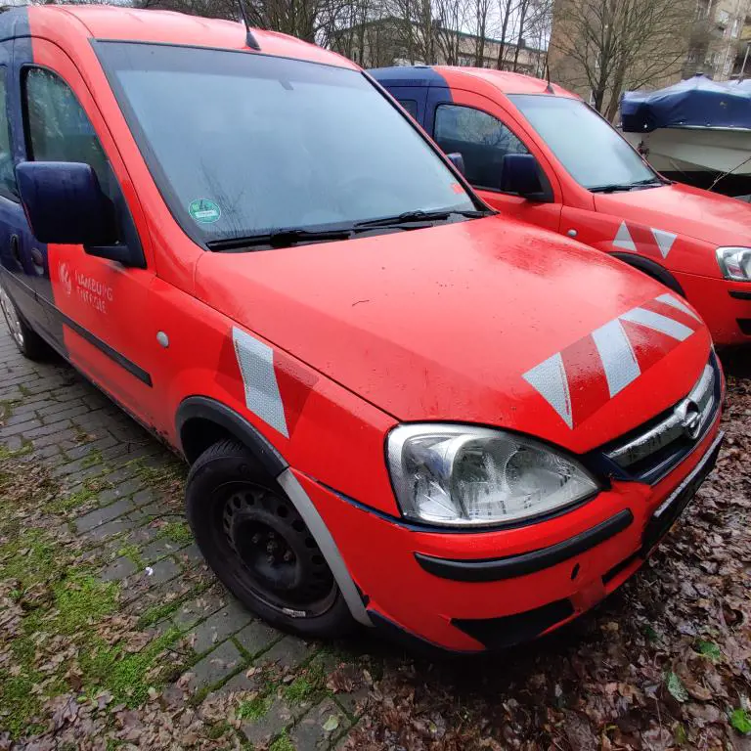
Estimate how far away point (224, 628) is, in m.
2.05
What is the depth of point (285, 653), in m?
1.95
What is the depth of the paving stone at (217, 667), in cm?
190.7
